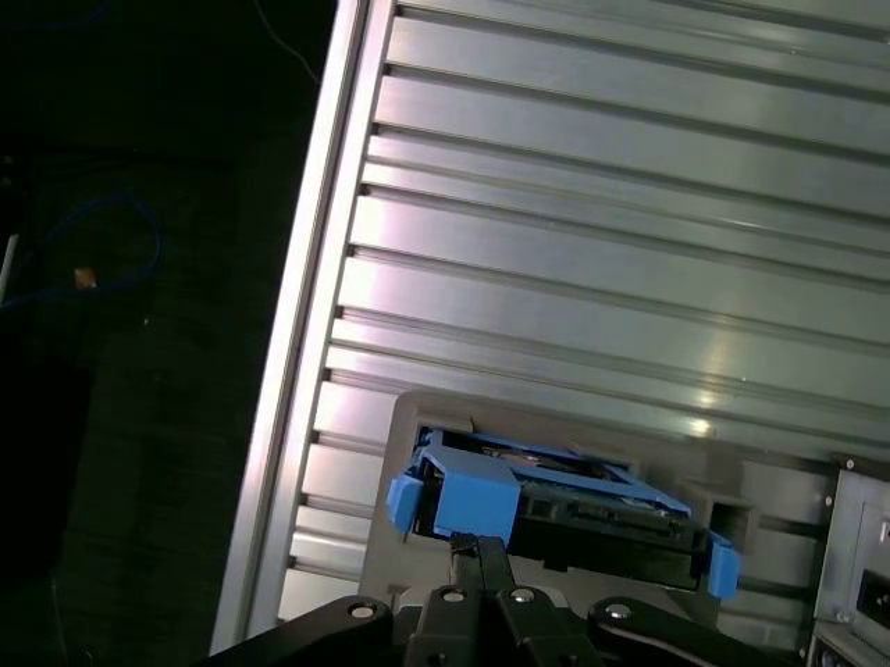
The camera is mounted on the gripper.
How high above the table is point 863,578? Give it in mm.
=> 25
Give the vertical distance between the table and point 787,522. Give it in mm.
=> 0
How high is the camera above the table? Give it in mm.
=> 345
